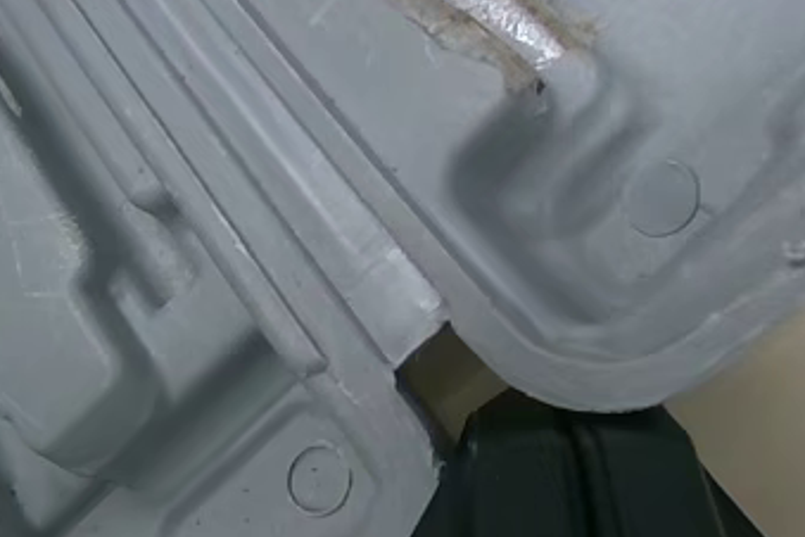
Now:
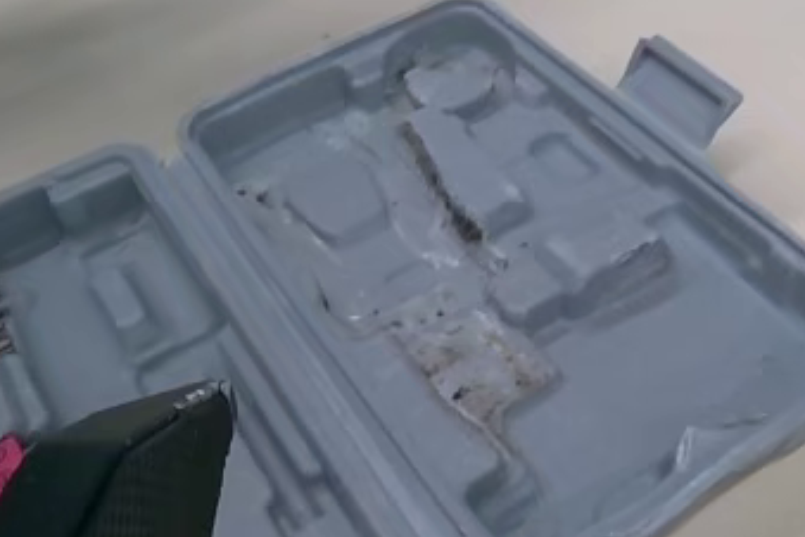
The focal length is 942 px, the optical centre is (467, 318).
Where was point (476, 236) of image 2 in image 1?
out of view
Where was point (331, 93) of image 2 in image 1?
out of view
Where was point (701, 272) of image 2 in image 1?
out of view
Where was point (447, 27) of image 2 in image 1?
out of view
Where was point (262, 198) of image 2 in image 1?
out of view
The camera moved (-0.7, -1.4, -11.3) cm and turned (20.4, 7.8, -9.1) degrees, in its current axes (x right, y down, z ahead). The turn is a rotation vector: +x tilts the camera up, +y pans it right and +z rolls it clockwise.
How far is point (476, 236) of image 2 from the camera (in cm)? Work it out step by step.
Match in image 1: out of view, so can't triangulate
Depth ≈ 27.5 cm
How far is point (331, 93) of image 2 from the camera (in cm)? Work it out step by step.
Match in image 1: out of view, so can't triangulate
Depth ≈ 32.2 cm
